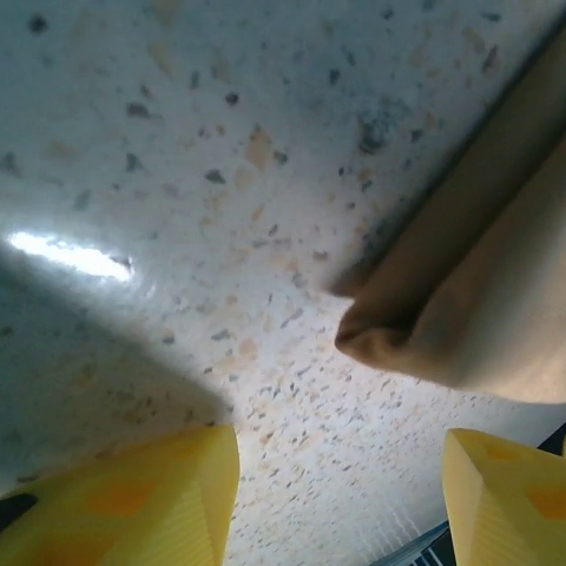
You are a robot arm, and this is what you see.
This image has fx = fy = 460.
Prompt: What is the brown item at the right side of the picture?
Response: A folded piece of cloth

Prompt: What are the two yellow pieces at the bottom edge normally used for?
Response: They are gripper fingers, used for grasping and holding things.

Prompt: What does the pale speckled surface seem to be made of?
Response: It seems to be made of terrazzo or a similar speckled stone.

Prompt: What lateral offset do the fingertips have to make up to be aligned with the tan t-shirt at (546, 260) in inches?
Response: From here, 1.4 inches to the right.

